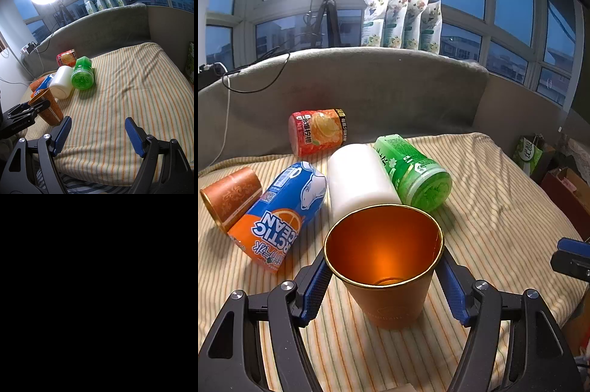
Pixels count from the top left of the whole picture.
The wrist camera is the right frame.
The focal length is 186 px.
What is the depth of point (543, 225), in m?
0.214
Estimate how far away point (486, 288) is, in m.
0.069
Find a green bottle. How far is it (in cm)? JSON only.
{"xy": [412, 172], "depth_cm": 20.3}
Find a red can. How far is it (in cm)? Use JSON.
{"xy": [317, 131], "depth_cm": 27.9}
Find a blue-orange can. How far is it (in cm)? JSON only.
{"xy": [283, 211], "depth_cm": 15.8}
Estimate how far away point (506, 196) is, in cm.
25.8
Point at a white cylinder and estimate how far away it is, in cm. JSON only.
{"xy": [358, 178], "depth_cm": 17.3}
